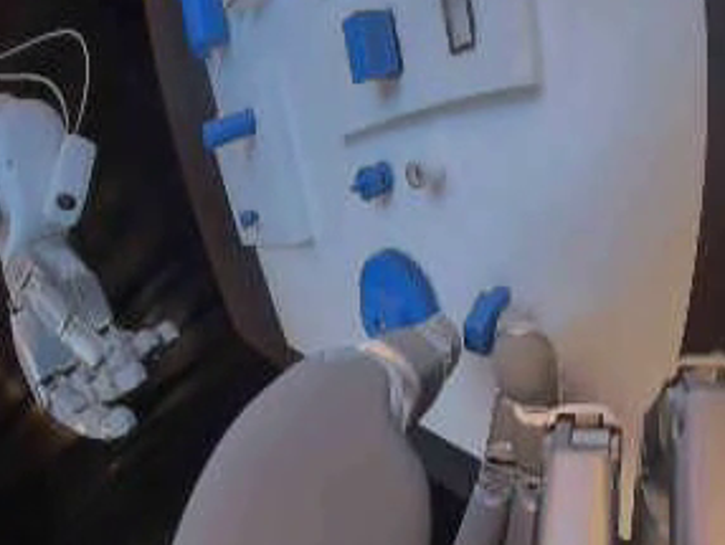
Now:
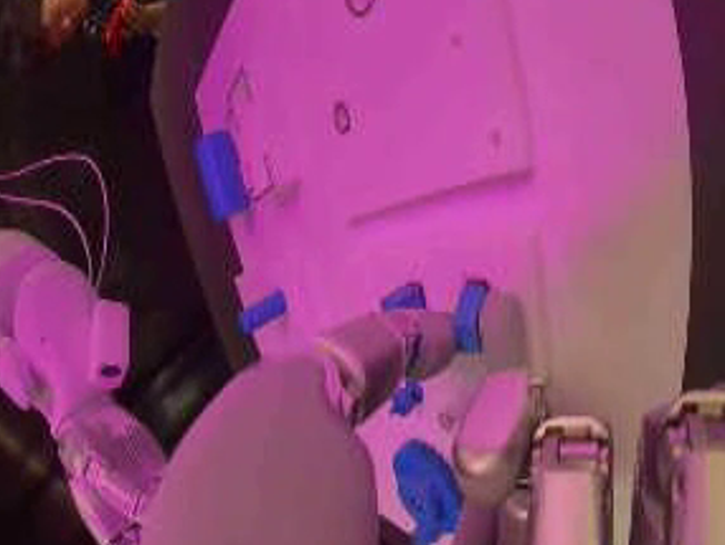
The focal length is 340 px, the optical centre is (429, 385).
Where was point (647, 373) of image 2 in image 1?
[662, 40]
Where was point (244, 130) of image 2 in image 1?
out of view
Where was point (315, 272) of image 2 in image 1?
[286, 68]
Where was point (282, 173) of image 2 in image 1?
out of view
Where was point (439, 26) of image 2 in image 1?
out of view
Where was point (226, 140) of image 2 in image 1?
out of view
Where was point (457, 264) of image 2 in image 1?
out of view
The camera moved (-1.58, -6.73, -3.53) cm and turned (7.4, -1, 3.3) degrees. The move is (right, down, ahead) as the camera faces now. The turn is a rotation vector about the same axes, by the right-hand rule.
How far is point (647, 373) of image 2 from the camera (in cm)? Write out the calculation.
Match in image 1: (662, 40)
Lens distortion: too large to triangulate
Depth ~ 10.5 cm
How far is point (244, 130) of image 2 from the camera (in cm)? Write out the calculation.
Match in image 1: out of view, so can't triangulate
Depth ~ 18.5 cm
